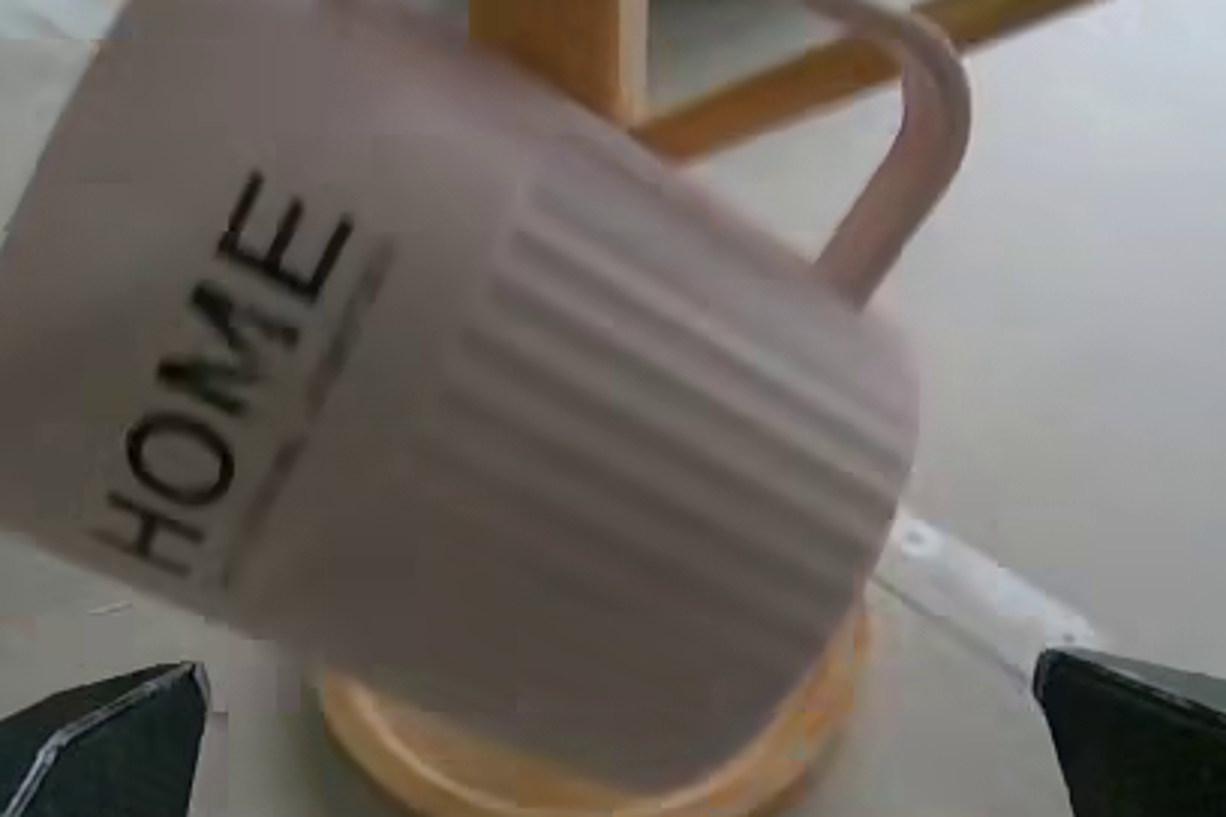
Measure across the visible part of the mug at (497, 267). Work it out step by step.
Real size ≈ 10.4 cm
Opposite edges: (76, 94), (915, 439)
Apparent size = √((915 − 76)² + (439 − 94)²) = 907 px
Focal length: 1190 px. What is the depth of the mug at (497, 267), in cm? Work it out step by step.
Depth = focal length × real size / apparent size = 1190 × 10.4 / 907 = 13.6 cm
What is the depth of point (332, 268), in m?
0.120
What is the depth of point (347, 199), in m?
0.120
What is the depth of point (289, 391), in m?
0.122
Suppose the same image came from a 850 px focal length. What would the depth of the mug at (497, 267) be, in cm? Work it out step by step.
Depth = focal length × real size / apparent size = 850 × 10.4 / 907 = 9.7 cm
